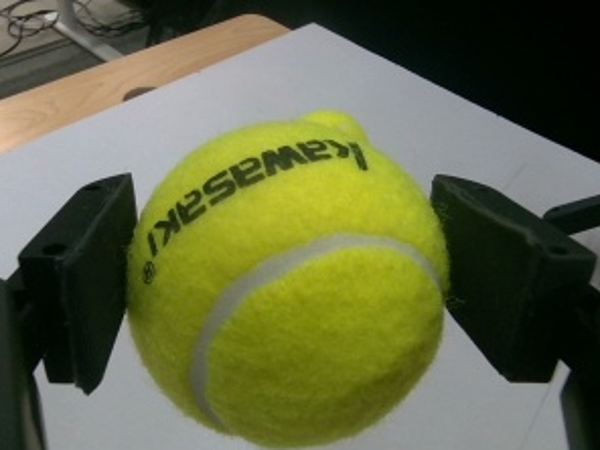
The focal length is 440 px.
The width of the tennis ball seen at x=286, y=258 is 0.054 m.
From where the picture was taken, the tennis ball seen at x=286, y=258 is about 0.060 m away.
